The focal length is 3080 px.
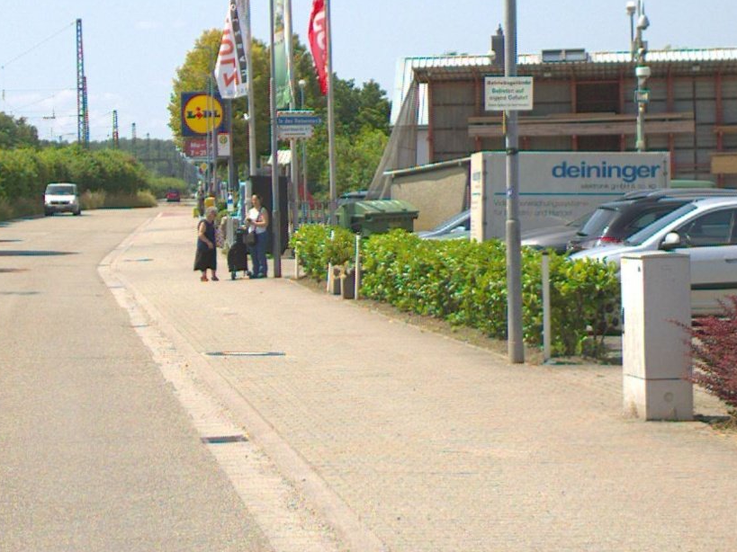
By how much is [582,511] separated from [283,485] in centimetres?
227

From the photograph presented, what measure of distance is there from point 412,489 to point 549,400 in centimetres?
718

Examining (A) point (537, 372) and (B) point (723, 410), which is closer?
(B) point (723, 410)

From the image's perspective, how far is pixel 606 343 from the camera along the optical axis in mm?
28312

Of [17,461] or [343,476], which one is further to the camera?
[17,461]

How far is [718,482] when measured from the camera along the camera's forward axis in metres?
16.3

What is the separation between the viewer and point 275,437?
65.5 feet

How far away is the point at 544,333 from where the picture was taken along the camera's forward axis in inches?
1106

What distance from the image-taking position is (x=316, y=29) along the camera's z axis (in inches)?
2921

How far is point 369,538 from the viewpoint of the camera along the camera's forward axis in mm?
13630

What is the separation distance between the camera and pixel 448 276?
38210 mm

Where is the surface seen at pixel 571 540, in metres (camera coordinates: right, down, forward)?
(0.88, 1.14, 13.42)

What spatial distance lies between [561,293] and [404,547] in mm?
15402

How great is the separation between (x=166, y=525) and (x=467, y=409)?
7656mm

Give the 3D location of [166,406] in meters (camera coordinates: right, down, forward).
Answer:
(-1.50, 0.97, 22.98)

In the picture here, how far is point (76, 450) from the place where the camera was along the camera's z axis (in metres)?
18.8

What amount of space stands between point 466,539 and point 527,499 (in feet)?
6.46

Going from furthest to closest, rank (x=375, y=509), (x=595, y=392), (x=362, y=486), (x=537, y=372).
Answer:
(x=537, y=372)
(x=595, y=392)
(x=362, y=486)
(x=375, y=509)

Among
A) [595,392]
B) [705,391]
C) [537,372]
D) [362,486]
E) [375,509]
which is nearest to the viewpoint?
[375,509]

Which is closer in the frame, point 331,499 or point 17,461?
point 331,499

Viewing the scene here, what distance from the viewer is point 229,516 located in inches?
591

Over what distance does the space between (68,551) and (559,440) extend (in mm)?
6232

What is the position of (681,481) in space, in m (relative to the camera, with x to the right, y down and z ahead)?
(1.64, 1.07, 16.32)
